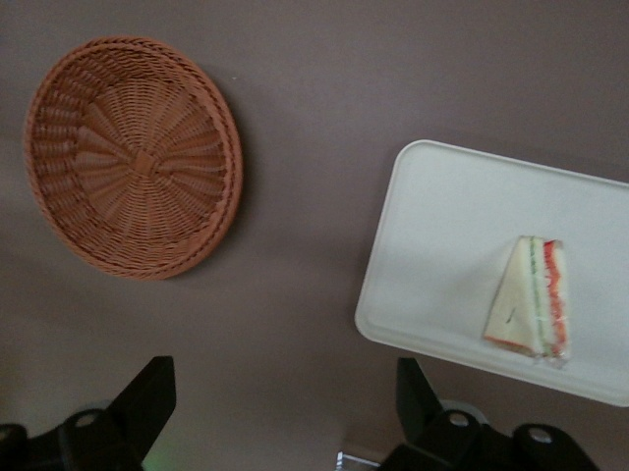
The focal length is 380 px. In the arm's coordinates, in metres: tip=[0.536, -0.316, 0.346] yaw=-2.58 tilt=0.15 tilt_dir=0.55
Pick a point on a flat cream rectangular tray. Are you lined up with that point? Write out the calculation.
Flat cream rectangular tray: pixel (442, 244)
Where the gripper would land: (346, 238)
Gap right in the image ≈ 0.120 m
Gap up in the image ≈ -0.007 m
Image right, in the arm's axes = (cos(yaw), sin(yaw)) = (cos(-2.58), sin(-2.58)) = (-0.846, -0.533)
Image up, in the arm's axes = (-sin(yaw), cos(yaw)) = (0.533, -0.846)
Move = gap right * image right + gap up * image up = 0.120 * (-0.846, -0.533) + (-0.007) * (0.533, -0.846) = (-0.105, -0.058) m
Goal = tip + move = (0.536, -0.316) + (-0.105, -0.058) = (0.431, -0.374) m
Distance to move = sqrt((-0.105)^2 + (-0.058)^2) = 0.120 m
Lined up (within 0.02 m)? 0.120 >= 0.02, so no
